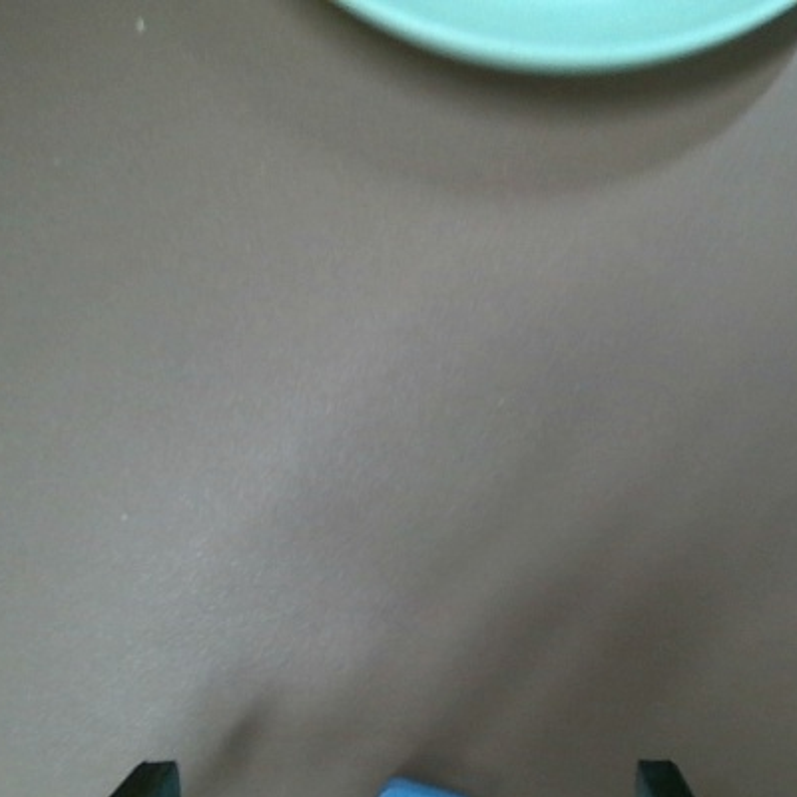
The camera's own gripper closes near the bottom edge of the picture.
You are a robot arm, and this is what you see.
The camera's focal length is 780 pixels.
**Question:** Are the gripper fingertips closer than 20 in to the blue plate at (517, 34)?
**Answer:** Yes

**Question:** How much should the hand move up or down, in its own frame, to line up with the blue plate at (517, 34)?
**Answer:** Up 6.8 in

